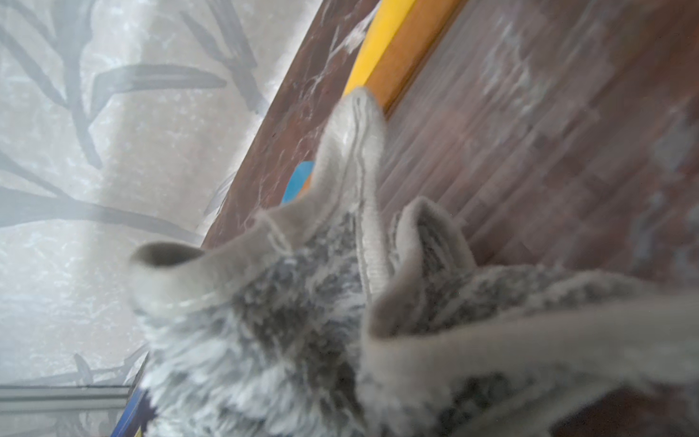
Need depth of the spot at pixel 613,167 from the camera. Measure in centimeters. About 8.6 centimeters.
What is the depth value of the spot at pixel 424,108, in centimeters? The depth is 15.5 centimeters.
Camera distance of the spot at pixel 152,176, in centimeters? Depth: 41.0 centimeters.
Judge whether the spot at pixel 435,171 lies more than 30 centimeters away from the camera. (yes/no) No.
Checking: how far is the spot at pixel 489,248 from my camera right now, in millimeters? Estimated at 108 millimeters.
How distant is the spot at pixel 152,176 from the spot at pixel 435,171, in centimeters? ~38.7 centimeters
